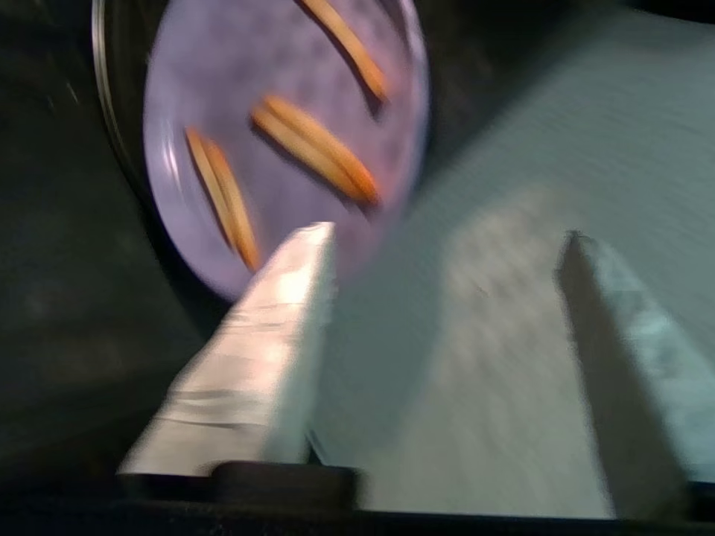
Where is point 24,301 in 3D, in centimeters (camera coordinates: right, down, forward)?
(-20.8, 2.1, 32.1)

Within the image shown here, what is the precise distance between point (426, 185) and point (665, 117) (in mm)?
127

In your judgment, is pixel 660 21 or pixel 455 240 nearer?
pixel 660 21

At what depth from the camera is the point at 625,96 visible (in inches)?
8.42

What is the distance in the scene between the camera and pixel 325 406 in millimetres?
351

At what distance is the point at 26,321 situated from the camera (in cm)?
31.5

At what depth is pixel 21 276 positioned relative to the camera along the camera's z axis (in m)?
0.33

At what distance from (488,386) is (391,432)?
81 mm

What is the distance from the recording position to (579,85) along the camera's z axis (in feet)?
0.74

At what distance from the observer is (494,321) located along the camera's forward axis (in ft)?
0.87

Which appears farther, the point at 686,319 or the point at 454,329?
the point at 454,329

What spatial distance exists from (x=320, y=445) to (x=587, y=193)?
0.25 metres

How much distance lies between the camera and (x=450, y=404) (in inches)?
11.36

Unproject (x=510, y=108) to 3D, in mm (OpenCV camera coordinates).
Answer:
(81, -85, 247)

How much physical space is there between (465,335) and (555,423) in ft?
0.22

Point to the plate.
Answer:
(280, 141)

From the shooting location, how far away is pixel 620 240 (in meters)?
0.22

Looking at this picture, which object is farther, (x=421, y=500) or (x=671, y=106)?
(x=421, y=500)
